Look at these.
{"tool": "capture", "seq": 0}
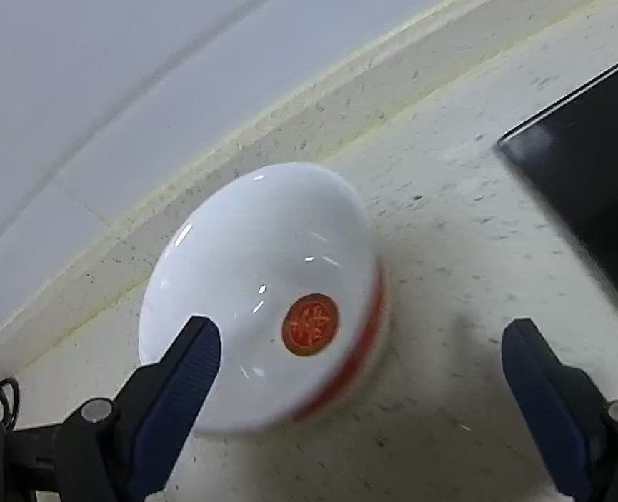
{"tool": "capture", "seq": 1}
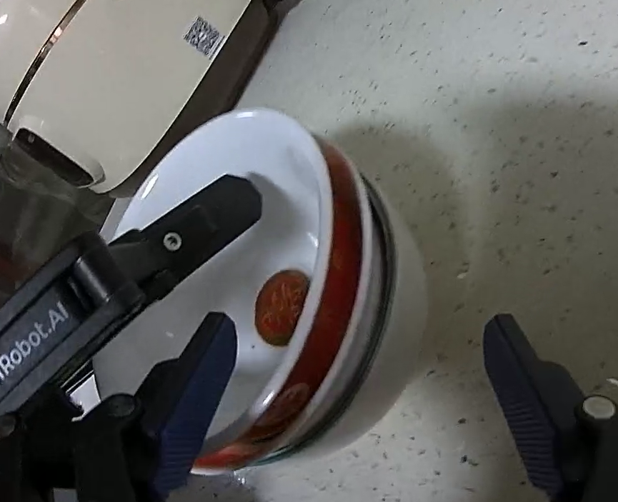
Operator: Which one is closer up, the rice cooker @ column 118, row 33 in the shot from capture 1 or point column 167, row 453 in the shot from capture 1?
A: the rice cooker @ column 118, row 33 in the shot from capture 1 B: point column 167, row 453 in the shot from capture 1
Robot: B
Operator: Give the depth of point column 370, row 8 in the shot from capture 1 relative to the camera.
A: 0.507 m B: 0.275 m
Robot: B
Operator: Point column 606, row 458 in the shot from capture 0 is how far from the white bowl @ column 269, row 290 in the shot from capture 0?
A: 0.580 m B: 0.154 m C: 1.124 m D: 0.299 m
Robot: B
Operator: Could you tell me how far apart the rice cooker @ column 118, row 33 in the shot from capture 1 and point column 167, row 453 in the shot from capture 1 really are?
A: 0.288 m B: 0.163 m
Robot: A
